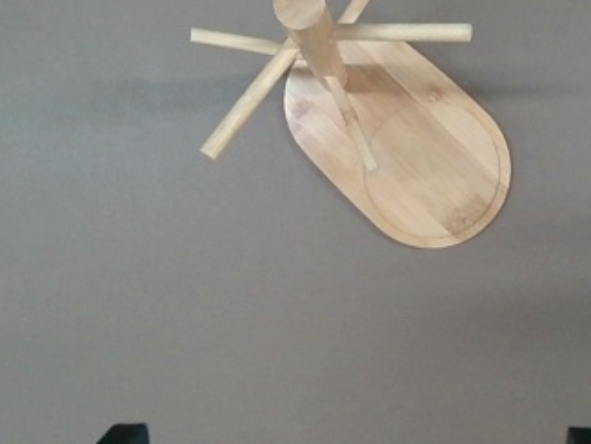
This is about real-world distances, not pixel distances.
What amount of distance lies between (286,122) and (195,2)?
129mm

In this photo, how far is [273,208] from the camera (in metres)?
0.63

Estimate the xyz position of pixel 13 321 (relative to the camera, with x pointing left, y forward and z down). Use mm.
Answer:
(243, 661, 86)

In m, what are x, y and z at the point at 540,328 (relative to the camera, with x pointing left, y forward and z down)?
(-0.220, 0.612, 0.096)

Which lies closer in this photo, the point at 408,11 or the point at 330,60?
the point at 330,60

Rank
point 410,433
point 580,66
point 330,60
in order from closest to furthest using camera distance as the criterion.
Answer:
point 330,60 → point 580,66 → point 410,433

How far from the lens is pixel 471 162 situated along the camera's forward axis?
596 millimetres

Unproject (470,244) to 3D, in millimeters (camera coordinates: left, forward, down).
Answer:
(-155, 613, 20)

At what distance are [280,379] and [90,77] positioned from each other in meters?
0.31

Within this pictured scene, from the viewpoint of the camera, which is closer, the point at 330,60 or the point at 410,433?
the point at 330,60

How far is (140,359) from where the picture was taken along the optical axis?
0.65 m

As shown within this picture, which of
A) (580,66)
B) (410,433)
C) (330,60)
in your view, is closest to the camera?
(330,60)

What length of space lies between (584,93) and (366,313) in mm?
275

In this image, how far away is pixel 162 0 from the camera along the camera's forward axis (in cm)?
62.5

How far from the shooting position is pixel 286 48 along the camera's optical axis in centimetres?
37.7

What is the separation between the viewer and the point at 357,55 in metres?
0.60

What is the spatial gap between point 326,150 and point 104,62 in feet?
0.68

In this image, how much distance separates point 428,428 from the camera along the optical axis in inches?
24.84

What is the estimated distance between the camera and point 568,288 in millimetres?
607

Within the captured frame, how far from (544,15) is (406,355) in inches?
12.82

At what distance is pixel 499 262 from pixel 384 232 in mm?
107

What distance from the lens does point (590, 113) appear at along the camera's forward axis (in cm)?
59.2

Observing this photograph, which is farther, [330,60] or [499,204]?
[499,204]
